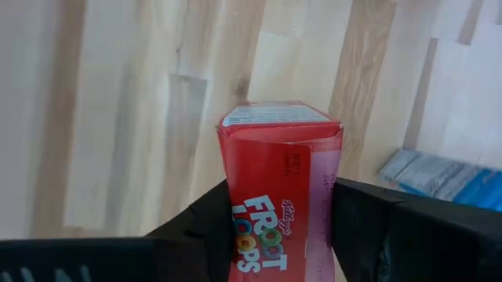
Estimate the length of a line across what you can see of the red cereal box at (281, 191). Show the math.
True span ≈ 3.3 cm
Edges: (230, 191), (331, 191)
Apparent span = 331 - 230 = 101 px
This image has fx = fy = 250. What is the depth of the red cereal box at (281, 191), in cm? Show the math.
Distance from the camera = focal length * true span / apparent span = 250 * 3.3 / 101 = 8.2 cm
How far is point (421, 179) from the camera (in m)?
0.214
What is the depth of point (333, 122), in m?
0.077
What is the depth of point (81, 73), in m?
0.267
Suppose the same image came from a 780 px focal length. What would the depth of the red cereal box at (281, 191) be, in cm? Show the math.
Distance from the camera = focal length * true span / apparent span = 780 * 3.3 / 101 = 25.5 cm
